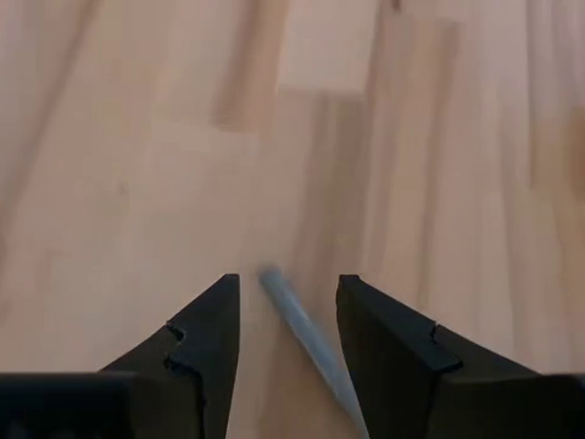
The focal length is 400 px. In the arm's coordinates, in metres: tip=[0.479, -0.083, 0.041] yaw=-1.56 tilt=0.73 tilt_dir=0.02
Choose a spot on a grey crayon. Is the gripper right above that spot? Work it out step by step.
Grey crayon: pixel (310, 344)
Where the gripper would land: (283, 311)
Error right in the image ≈ 0.010 m
Error up in the image ≈ -0.011 m
Image right, in the arm's axes = (cos(yaw), sin(yaw)) = (cos(-1.56), sin(-1.56)) = (0.011, -1.000)
Image up, in the arm's axes = (-sin(yaw), cos(yaw)) = (1.000, 0.011)
Move = error right × image right + error up × image up = 0.010 × (0.011, -1.000) + (-0.011) × (1.000, 0.011) = (-0.011, -0.010) m
Goal = tip + move = (0.479, -0.083) + (-0.011, -0.010) = (0.468, -0.093) m
Distance to move = √((-0.011)² + (-0.010)²) = 0.015 m
Lined up (within 0.02 m)? 0.015 < 0.02, so yes
